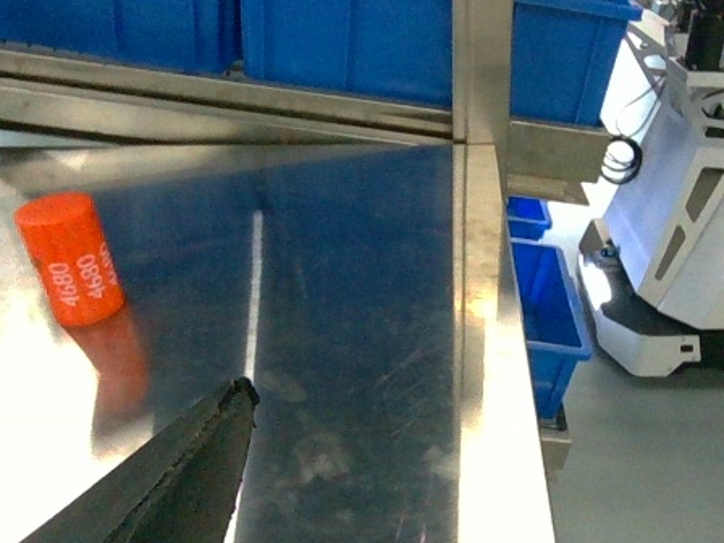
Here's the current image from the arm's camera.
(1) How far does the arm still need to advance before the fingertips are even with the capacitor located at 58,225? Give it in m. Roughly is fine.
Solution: 0.29 meters or so.
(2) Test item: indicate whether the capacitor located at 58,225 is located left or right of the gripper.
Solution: The answer is left.
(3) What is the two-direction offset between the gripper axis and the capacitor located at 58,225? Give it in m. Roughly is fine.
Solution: Go 0.27 meters left and 0.12 meters down.
